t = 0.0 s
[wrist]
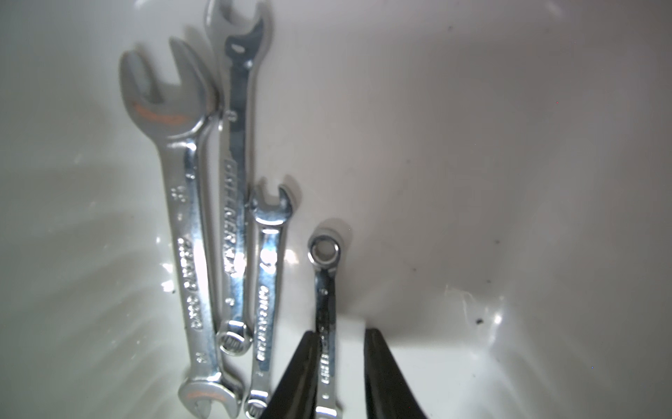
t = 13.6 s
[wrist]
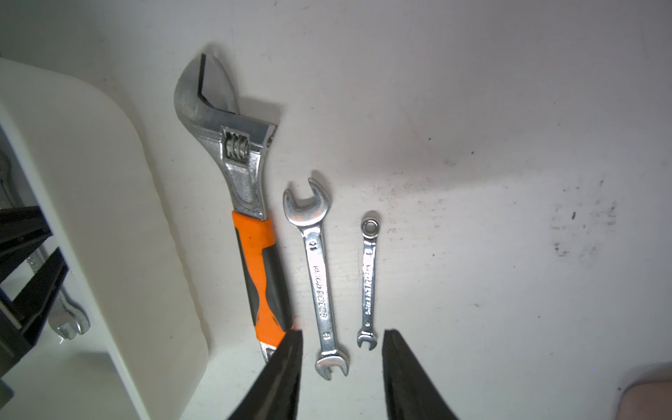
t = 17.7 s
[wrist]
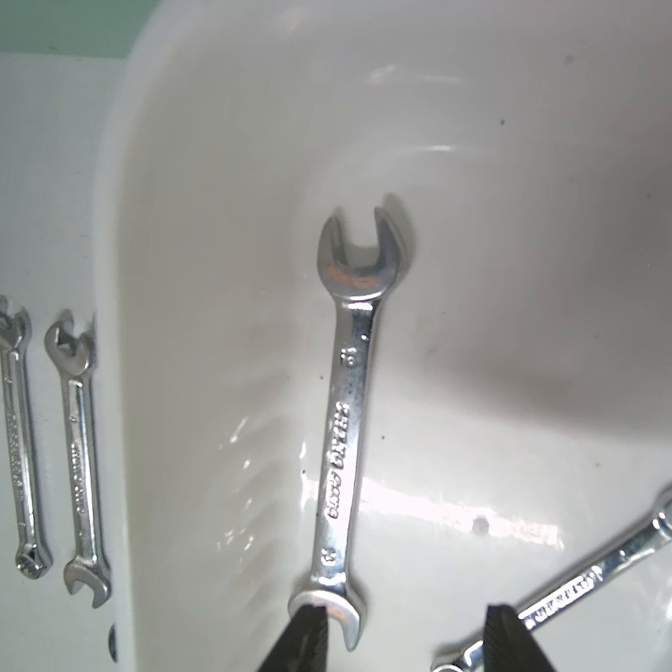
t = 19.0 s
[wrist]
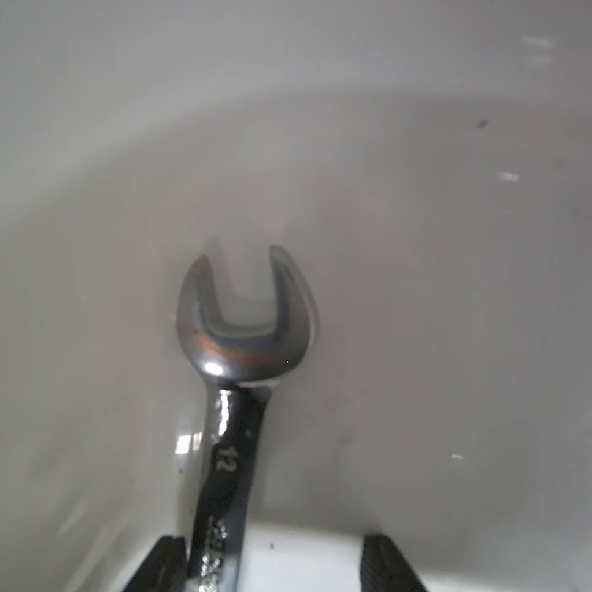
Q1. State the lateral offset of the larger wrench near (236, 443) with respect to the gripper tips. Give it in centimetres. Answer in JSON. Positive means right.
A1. {"right_cm": -0.7}

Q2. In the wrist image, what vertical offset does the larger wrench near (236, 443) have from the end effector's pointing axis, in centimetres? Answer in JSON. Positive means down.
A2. {"down_cm": -2.7}

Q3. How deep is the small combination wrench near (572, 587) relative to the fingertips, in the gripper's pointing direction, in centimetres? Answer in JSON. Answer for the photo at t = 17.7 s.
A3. {"estimate_cm": 3.8}

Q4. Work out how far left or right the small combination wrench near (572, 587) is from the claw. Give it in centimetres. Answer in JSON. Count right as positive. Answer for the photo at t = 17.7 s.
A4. {"right_cm": 5.8}

